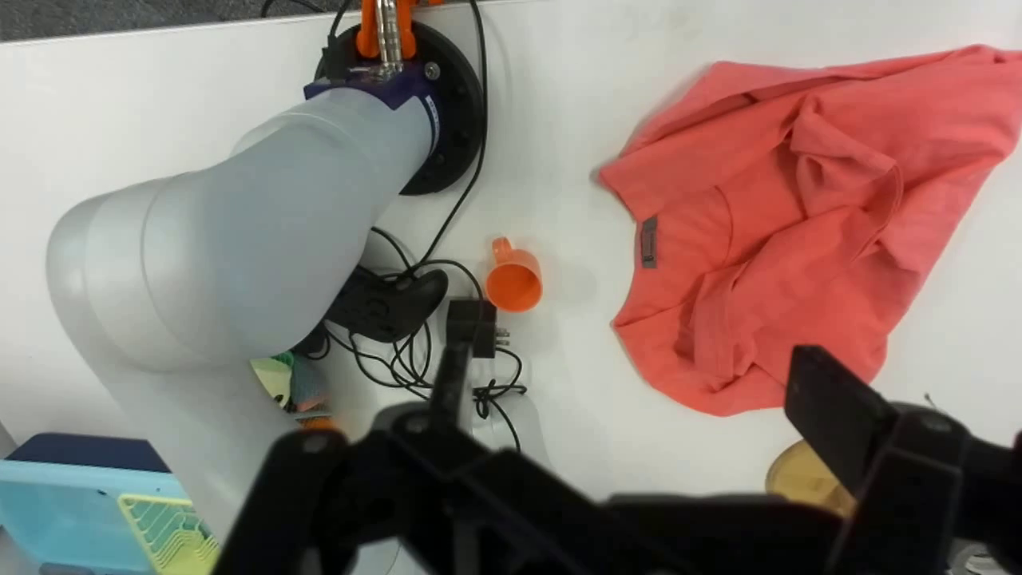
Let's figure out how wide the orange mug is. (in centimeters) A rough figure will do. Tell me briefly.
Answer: In reality, the orange mug is 5 cm wide.
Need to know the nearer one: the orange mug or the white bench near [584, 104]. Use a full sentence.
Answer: The nearer to the camera, of the orange mug and the white bench, is the white bench.
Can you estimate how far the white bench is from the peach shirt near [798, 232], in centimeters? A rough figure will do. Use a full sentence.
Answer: The real-world distance between the peach shirt and the white bench is approximately 22 cm.
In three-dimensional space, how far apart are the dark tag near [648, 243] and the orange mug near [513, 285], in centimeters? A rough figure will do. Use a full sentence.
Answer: In the real scene, the dark tag and the orange mug are separated by 14 cm, point to point.
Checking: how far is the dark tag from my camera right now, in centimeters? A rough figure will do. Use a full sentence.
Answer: The distance between the lens and the dark tag is 58 cm.
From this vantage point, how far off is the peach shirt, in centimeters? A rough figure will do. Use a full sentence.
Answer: The photo places the peach shirt at a depth of 53 cm.
